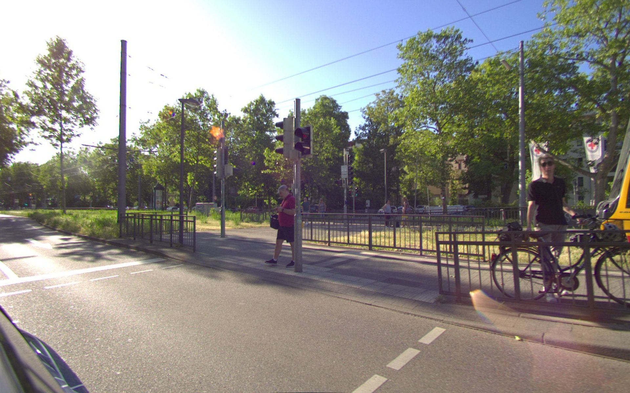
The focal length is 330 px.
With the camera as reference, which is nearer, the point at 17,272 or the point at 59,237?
the point at 17,272

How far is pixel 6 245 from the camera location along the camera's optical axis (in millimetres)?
14704

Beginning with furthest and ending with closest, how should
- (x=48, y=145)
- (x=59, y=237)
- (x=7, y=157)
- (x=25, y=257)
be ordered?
(x=7, y=157) > (x=48, y=145) > (x=59, y=237) > (x=25, y=257)

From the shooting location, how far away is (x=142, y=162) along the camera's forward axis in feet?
180

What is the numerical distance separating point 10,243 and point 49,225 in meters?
8.64

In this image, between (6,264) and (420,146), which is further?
(420,146)

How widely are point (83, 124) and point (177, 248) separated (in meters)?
20.0

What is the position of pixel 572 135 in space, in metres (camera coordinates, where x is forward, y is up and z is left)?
(21.08, 3.75, -16.90)

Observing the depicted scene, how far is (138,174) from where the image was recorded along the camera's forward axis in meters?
59.3

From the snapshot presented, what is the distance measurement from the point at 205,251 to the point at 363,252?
4.91 metres

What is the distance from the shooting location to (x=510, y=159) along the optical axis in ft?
156

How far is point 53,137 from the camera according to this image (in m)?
23.1

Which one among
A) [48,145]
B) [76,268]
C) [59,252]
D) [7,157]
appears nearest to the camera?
[76,268]

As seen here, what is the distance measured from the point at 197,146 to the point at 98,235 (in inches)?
768

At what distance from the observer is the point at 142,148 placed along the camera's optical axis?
54.4 meters

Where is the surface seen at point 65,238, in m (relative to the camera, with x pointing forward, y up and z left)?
(16.22, -2.10, 12.11)

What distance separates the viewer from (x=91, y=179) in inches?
2963

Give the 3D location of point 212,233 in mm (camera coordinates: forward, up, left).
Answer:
(16485, -1878, 4896)

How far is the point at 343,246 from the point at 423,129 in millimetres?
20621

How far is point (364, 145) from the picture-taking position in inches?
2344

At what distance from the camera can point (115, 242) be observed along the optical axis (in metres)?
13.2

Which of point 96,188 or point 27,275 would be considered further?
point 96,188

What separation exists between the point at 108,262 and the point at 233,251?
3424 mm
